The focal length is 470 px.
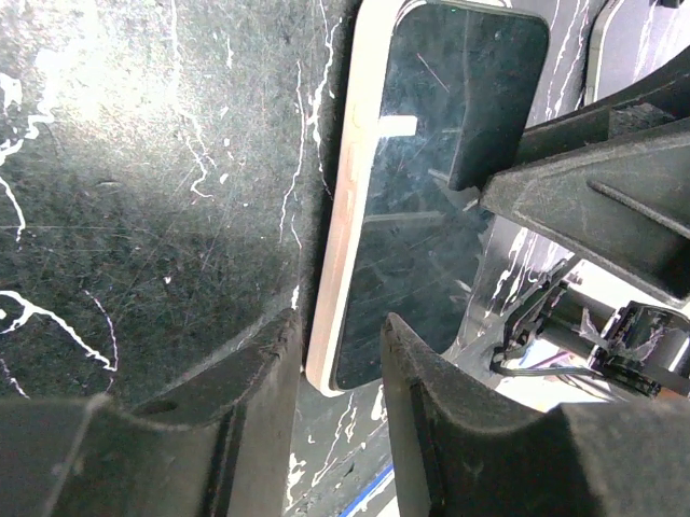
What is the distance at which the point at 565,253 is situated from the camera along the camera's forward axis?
1.553 ft

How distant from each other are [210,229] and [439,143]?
79 mm

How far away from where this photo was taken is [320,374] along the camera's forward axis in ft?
0.592

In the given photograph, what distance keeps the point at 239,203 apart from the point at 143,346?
0.045 m

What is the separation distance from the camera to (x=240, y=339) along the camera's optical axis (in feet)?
0.493

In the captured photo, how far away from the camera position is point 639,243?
16.3 centimetres

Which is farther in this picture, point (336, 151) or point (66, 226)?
point (336, 151)

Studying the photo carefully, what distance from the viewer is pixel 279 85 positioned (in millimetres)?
119

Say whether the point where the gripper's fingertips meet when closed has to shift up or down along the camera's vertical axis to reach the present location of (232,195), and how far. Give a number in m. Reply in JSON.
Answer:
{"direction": "up", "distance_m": 0.036}

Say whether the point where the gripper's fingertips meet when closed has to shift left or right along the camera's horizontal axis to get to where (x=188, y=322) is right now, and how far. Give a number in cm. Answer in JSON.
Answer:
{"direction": "left", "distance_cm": 4.2}

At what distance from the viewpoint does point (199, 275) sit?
0.415 ft

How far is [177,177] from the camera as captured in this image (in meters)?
0.108

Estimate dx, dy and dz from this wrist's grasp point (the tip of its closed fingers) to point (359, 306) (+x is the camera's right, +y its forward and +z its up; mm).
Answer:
(7, 21, 2)

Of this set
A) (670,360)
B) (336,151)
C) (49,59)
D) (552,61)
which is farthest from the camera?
(670,360)

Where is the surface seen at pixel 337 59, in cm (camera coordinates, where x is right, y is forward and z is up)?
(-0.2, 13.1, 5.6)

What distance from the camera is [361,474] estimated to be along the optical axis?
11.93 inches

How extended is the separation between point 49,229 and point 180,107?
37 mm

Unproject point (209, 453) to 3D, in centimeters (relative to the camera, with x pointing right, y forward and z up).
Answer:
(-1.6, 5.4, -2.3)

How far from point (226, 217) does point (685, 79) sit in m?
0.173

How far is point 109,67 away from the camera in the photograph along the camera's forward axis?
88mm

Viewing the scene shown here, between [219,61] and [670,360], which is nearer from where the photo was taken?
[219,61]

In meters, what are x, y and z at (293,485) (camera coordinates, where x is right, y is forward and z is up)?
(-0.025, 0.227, -0.111)

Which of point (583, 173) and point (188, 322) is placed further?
point (583, 173)

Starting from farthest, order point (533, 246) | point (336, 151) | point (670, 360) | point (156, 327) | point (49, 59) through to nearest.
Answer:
point (670, 360) > point (533, 246) > point (336, 151) > point (156, 327) > point (49, 59)

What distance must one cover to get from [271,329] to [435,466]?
0.230ft

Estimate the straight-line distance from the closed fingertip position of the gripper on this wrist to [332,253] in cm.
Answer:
2.2

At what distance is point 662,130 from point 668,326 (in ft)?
1.104
